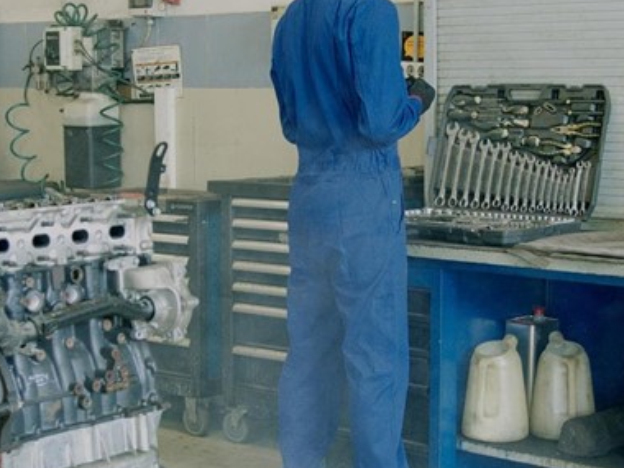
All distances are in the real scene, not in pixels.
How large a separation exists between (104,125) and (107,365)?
119 inches

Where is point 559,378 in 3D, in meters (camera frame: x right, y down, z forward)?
(0.68, 0.40, 3.83)

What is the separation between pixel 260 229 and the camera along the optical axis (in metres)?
4.65

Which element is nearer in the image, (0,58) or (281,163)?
(281,163)

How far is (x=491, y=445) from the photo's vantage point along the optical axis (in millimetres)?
3738

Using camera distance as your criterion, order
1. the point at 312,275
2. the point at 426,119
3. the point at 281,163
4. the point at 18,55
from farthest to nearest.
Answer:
the point at 18,55 > the point at 281,163 > the point at 426,119 > the point at 312,275

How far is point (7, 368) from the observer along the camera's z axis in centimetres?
254

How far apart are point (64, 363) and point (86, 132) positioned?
9.93ft

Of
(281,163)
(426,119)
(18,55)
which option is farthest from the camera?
(18,55)

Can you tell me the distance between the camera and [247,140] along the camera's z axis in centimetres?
526

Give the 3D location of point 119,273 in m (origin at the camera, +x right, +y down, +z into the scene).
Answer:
(-0.39, 0.08, 2.78)

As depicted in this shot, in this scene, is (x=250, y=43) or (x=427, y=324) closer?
(x=427, y=324)

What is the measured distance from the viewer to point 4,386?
2.53 meters

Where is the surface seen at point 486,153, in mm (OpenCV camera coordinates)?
(518, -238, 4116)

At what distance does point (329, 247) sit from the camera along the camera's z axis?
3565 millimetres

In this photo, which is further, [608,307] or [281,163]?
[281,163]

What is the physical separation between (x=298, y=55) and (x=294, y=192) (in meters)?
0.36

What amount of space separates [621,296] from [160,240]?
5.68ft

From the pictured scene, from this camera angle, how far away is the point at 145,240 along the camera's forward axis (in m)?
2.79

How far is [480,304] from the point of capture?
12.6 ft

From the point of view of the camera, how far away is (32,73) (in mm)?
6006

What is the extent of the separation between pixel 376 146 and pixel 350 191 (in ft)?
0.43

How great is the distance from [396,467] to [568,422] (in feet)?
1.55
